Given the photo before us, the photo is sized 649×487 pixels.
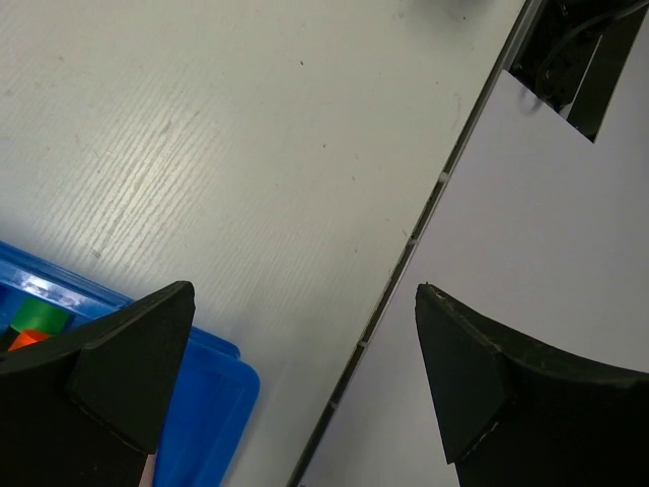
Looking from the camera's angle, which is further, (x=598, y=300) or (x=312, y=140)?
(x=598, y=300)

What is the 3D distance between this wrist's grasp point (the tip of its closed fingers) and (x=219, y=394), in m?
0.134

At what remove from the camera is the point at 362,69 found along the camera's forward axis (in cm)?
33.6

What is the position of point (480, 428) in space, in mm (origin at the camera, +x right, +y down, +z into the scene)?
(37, 41, 89)

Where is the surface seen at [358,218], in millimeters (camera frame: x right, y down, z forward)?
(34, -24, 328)

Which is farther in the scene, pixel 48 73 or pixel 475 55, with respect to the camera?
pixel 475 55

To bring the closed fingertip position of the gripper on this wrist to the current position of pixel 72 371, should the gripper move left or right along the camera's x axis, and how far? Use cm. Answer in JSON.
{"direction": "left", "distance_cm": 4.3}

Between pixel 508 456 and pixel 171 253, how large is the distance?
25.7 cm

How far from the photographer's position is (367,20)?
34.0cm

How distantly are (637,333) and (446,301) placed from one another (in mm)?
414

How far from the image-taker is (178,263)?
288mm

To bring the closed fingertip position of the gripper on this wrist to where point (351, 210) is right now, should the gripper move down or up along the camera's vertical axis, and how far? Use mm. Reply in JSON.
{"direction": "up", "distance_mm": 47}

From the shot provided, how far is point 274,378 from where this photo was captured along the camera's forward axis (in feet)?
0.992

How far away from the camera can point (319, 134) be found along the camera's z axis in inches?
12.70

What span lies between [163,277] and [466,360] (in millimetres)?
238

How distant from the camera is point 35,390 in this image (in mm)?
68

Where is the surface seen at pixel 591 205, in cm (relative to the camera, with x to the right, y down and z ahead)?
(27.7, -4.2, 39.7)

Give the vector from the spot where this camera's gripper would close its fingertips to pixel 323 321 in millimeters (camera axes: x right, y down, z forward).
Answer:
(11, 41, 166)

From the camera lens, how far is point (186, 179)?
0.293m

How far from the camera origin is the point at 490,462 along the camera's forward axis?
3.32 inches

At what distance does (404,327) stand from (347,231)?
9.3cm

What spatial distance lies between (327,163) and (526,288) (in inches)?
8.68

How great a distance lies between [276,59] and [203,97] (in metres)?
0.067

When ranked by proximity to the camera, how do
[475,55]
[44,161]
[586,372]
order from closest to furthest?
[586,372] → [44,161] → [475,55]

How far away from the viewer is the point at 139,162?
0.285 m

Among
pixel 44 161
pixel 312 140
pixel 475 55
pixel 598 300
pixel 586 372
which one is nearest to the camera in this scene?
pixel 586 372

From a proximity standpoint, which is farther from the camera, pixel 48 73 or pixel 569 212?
pixel 569 212
